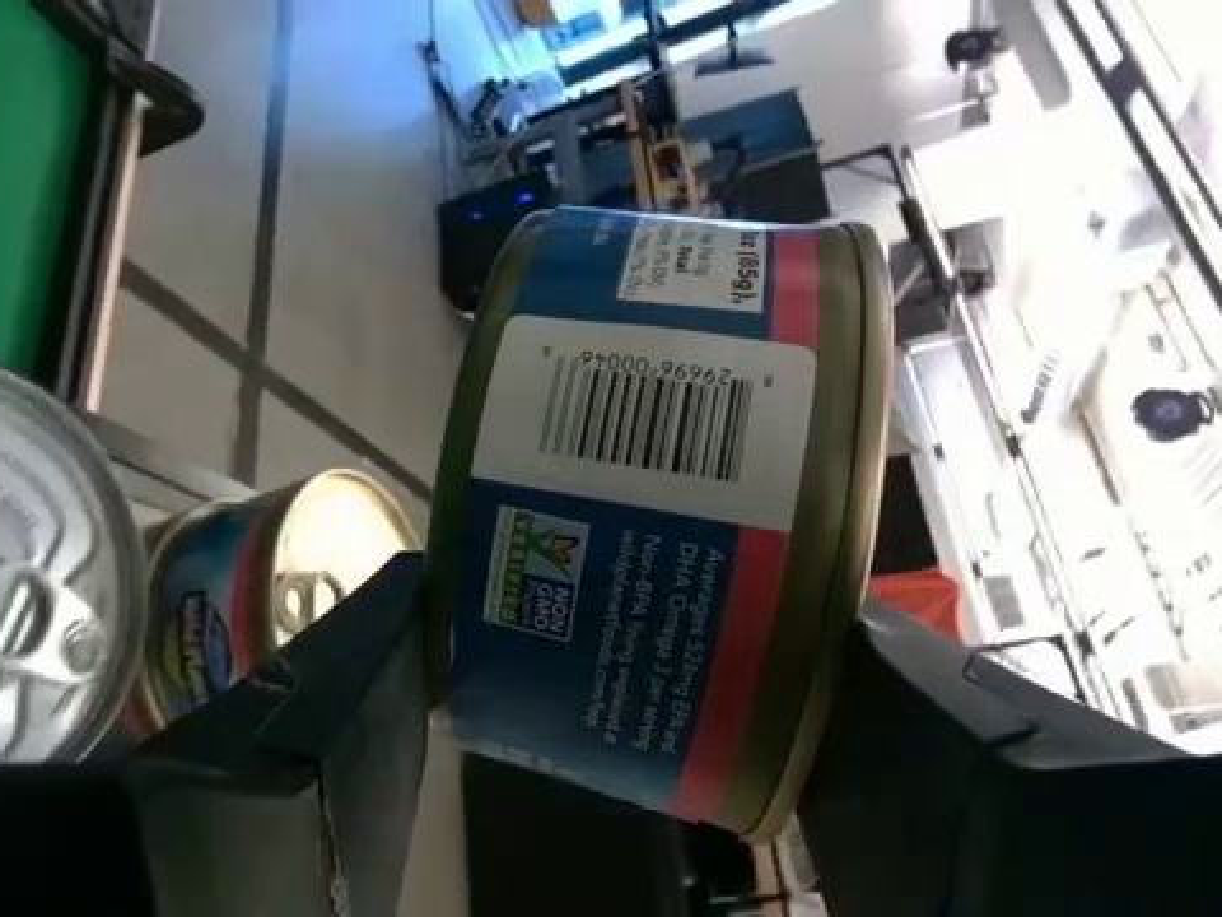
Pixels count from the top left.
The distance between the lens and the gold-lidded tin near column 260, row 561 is 208 millimeters.
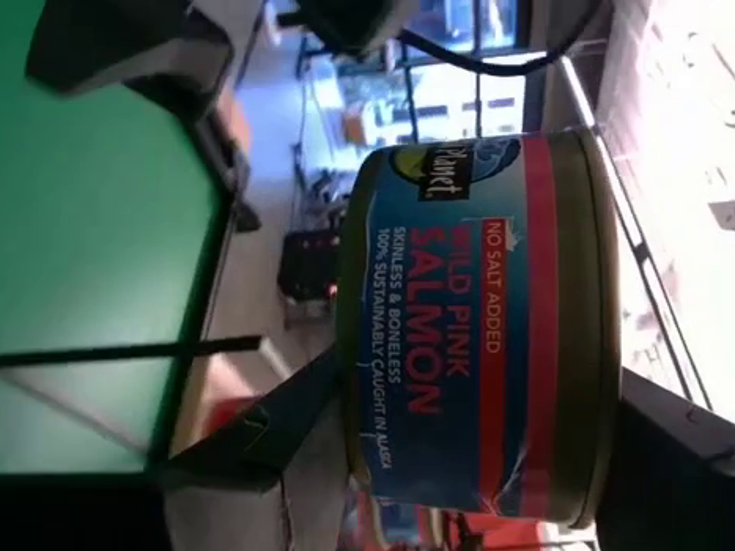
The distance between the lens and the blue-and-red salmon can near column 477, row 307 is 80 millimeters.
